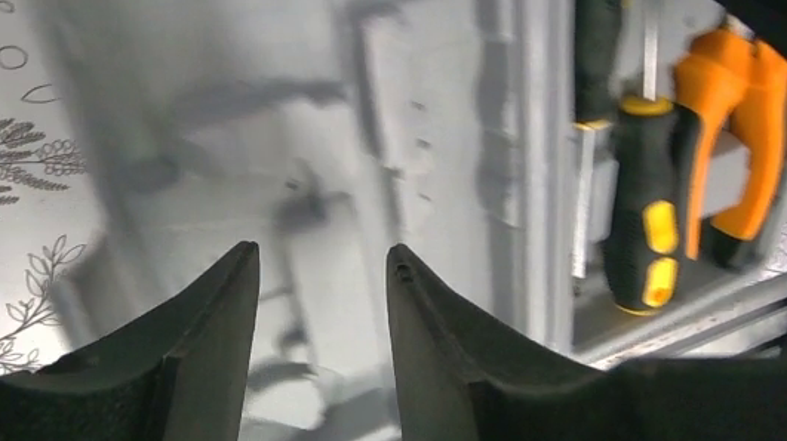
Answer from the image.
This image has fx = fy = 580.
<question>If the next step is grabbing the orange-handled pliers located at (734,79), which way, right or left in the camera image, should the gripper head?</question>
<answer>right</answer>
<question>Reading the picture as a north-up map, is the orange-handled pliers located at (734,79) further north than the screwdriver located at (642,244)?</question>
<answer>yes</answer>
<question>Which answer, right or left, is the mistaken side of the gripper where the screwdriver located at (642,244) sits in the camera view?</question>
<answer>left</answer>
